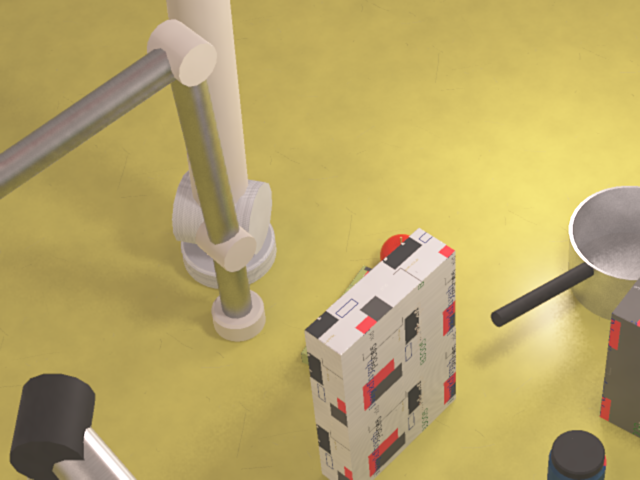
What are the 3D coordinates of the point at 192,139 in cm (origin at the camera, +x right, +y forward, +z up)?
(-15.2, 182.6, 12.0)

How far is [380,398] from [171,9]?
538 mm

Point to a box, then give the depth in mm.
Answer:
(384, 359), 1797 mm

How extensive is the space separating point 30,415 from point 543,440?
93.8cm

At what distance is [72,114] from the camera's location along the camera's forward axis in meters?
1.707

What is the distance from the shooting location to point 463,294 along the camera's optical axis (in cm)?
213.6

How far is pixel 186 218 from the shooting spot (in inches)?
82.97

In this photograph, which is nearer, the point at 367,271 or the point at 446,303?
the point at 446,303

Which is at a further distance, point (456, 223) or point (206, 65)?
point (456, 223)

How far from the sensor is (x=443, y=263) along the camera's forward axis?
1.790 metres

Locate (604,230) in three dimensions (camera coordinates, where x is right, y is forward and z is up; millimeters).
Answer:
(404, 2178, 13)

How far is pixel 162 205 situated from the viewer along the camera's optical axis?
2.288 meters

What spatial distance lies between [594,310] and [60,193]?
2.679 feet

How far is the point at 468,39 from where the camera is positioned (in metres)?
2.485

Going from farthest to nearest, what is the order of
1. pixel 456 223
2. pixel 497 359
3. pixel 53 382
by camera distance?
pixel 456 223 → pixel 497 359 → pixel 53 382

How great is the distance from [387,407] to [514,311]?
22.0 centimetres

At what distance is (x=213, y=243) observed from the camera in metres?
1.981

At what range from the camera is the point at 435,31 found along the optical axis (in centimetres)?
250.4
